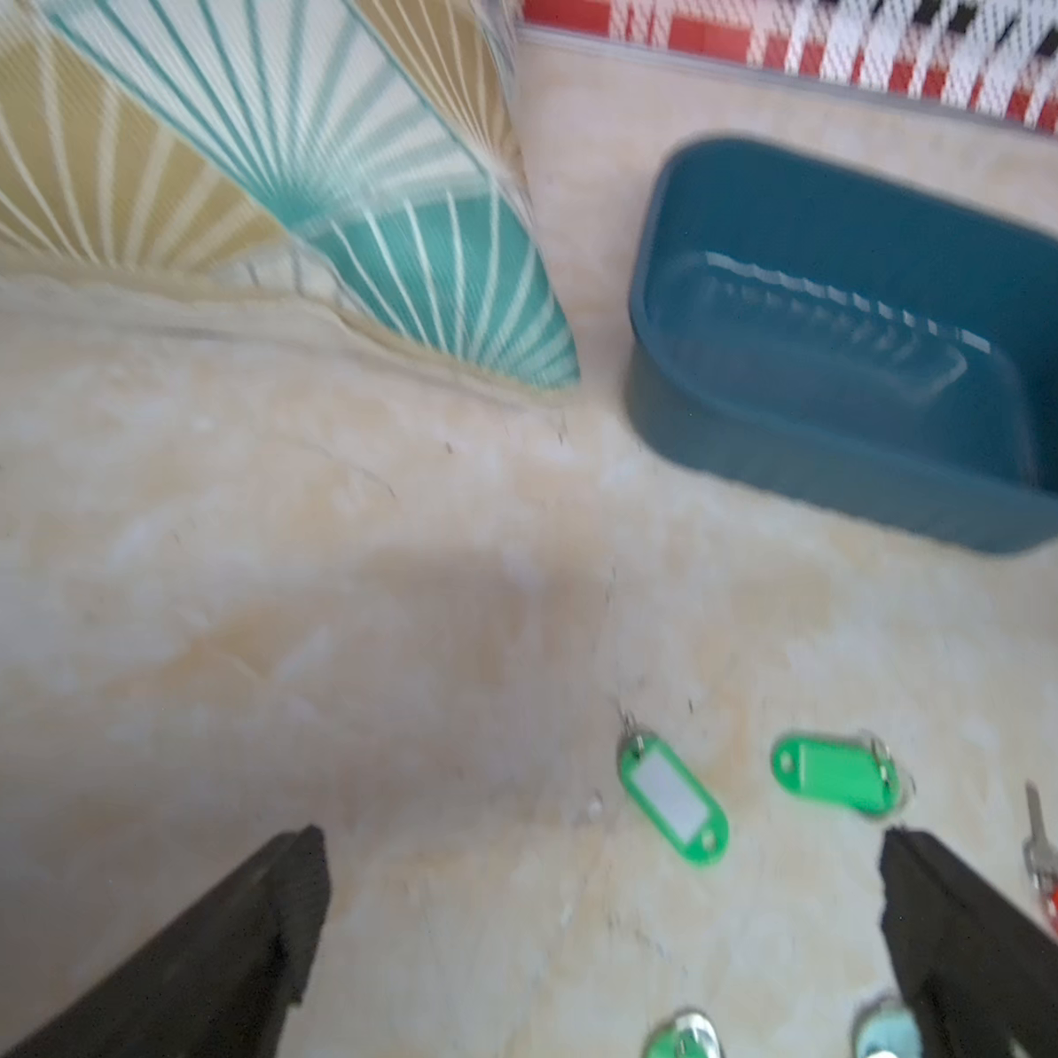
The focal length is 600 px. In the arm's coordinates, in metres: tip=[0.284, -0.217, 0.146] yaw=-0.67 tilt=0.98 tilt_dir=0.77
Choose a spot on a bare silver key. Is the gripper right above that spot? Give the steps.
Bare silver key: pixel (1046, 862)
Where the gripper would land: (528, 869)
Error right in the image ~ 0.209 m
Error up in the image ~ 0.001 m
Image right, in the arm's axes = (cos(yaw), sin(yaw)) = (cos(-0.67), sin(-0.67)) = (0.784, -0.621)
Image up, in the arm's axes = (-sin(yaw), cos(yaw)) = (0.621, 0.784)
Move = error right * image right + error up * image up = 0.209 * (0.784, -0.621) + 0.001 * (0.621, 0.784) = (0.164, -0.129) m
Target = tip + move = (0.284, -0.217) + (0.164, -0.129) = (0.448, -0.346) m
Length of the move = sqrt(0.164**2 + (-0.129)**2) = 0.209 m
Lined up (within 0.02 m)? 0.209 >= 0.02, so no
